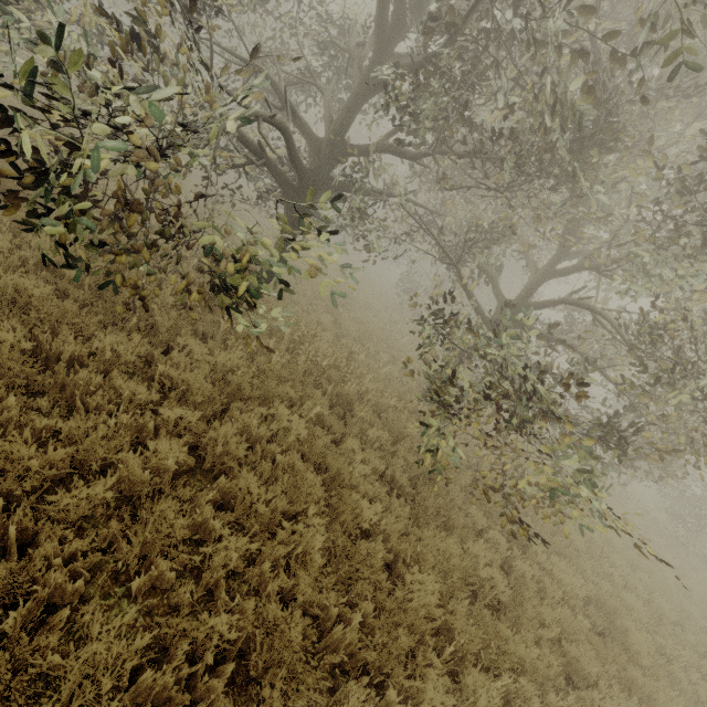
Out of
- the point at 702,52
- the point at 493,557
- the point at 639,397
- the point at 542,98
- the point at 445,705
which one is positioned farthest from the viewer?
the point at 702,52

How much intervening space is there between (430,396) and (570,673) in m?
4.54

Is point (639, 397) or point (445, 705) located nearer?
point (445, 705)

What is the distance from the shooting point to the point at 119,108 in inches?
91.4

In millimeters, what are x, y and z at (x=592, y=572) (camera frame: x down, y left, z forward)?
(5185, -5656, 8359)

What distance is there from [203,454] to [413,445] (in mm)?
4268

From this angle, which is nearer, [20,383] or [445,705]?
[445,705]

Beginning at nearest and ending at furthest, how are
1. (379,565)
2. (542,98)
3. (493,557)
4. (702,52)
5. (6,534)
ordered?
(6,534), (379,565), (542,98), (493,557), (702,52)

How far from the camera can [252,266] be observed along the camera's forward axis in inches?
132

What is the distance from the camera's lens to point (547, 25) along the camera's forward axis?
4578 millimetres

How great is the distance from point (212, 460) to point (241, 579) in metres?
1.44

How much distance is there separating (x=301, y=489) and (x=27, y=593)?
2.60 meters

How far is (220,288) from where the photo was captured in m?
4.34

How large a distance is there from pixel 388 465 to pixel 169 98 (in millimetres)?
6173

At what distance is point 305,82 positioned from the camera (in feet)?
29.1

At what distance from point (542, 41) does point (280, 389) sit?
6.03m

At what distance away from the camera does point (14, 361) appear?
3670 mm

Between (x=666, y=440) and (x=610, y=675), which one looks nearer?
(x=610, y=675)

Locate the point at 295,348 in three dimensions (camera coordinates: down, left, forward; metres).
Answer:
(-0.12, 1.38, 8.44)

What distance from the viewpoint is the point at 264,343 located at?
735 cm

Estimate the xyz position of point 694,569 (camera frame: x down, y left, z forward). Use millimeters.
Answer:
(9255, -14604, 15148)

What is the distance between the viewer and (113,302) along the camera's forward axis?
5402 millimetres

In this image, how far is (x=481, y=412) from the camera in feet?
18.4
